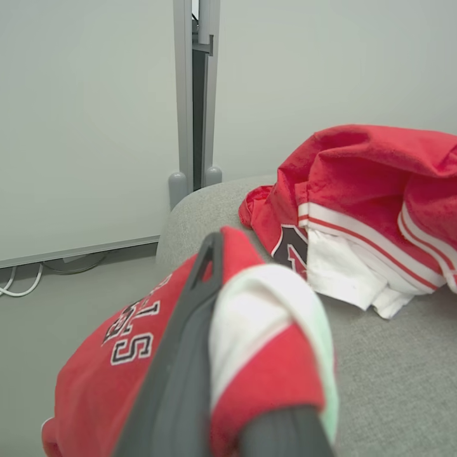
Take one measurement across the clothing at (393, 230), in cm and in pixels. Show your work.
Real size ≈ 13.1 cm
Edge pixels: (389, 317), (399, 128)
Size in the image = √((399 − 389)² + (317 − 128)²) = 189 px
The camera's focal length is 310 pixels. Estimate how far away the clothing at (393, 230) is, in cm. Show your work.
Distance = focal length × real size ÷ size in the image = 310 × 13.1 ÷ 189 = 21.5 cm
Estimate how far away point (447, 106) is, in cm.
78.8
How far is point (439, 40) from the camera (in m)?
0.668
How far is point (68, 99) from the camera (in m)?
0.513
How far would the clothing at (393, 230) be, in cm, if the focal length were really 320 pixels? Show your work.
Distance = focal length × real size ÷ size in the image = 320 × 13.1 ÷ 189 = 22.2 cm
